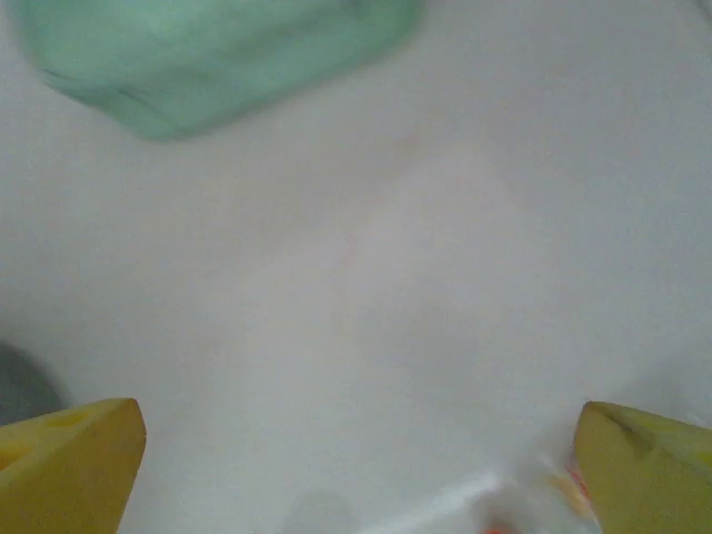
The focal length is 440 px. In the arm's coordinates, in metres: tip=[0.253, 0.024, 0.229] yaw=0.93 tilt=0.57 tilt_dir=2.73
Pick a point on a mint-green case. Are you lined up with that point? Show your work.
Mint-green case: pixel (171, 67)
Spot straight below the gripper: (402, 340)
Offset right in the image ≈ -0.134 m
Offset up in the image ≈ 0.166 m
Image right, in the arm's axes = (cos(yaw), sin(yaw)) = (cos(0.93), sin(0.93)) = (0.598, 0.802)
Image up, in the arm's axes = (-sin(yaw), cos(yaw)) = (-0.802, 0.598)
Move = offset right * image right + offset up * image up = -0.134 * (0.598, 0.802) + 0.166 * (-0.802, 0.598) = (-0.213, -0.008) m
New position = tip + move = (0.253, 0.024) + (-0.213, -0.008) = (0.040, 0.016) m
Length of the move = sqrt((-0.213)^2 + (-0.008)^2) = 0.213 m
Lined up (within 0.02 m)? 0.213 >= 0.02, so no
